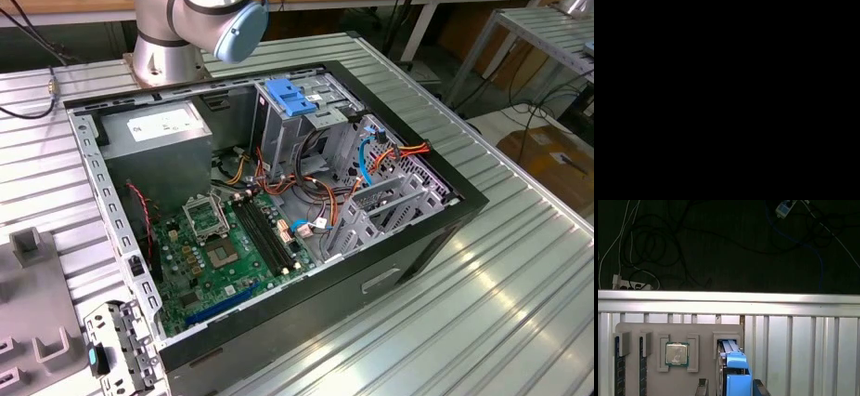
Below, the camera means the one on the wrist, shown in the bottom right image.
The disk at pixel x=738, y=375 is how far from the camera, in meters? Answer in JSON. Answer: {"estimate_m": 0.156}
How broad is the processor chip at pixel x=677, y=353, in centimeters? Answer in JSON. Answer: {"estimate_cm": 3.5}
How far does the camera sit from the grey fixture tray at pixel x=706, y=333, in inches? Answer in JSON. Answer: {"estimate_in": 12.0}
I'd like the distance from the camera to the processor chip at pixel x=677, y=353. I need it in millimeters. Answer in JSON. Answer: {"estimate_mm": 292}
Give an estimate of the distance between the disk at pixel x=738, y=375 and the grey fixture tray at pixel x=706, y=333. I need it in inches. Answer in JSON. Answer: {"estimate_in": 6.1}
